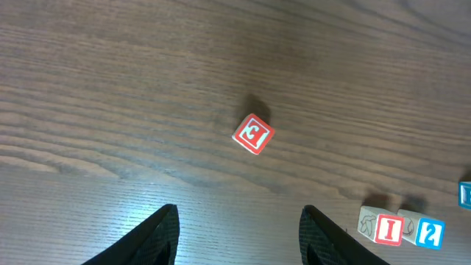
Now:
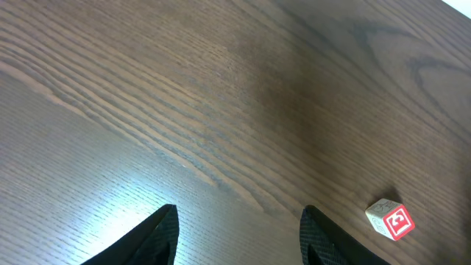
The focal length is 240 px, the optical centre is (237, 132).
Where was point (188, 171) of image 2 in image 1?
[21, 167]
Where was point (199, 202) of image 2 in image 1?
[46, 193]
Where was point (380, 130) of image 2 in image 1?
[218, 45]
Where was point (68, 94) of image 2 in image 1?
out of view
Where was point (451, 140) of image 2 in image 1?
[304, 25]
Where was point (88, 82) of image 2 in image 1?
out of view
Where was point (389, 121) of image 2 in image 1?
[226, 31]
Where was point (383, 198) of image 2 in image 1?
[247, 115]
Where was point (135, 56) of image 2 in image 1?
out of view
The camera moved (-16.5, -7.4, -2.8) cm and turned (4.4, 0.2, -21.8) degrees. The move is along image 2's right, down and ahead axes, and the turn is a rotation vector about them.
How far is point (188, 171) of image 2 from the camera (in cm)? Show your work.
In image 1: (21, 167)
Lens distortion: small
With the camera's turn undone = (21, 167) rotated by (-4.4, -0.2, 21.8) degrees = (18, 102)
Shift in x = 18 − 188 = -170 px
Pixels from centre = 18 − 237 = -219 px
Depth = (focal length × move right − pixels from centre × move ahead) ÷ shift = (240 × (-16.5) − (-219) × (-2.8)) ÷ (-170) = (-3960 − 613.2) ÷ (-170) = -4573.2 ÷ (-170) = 26.9 cm
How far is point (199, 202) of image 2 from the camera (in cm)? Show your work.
In image 1: (46, 193)
Lens distortion: small
With the camera's turn undone = (46, 193) rotated by (-4.4, -0.2, 21.8) degrees = (30, 135)
Shift in x = 30 − 199 = -169 px
Pixels from centre = 30 − 237 = -207 px
Depth = (focal length × move right − pixels from centre × move ahead) ÷ shift = (240 × (-16.5) − (-207) × (-2.8)) ÷ (-169) = (-3960 − 579.6) ÷ (-169) = -4539.6 ÷ (-169) = 26.9 cm
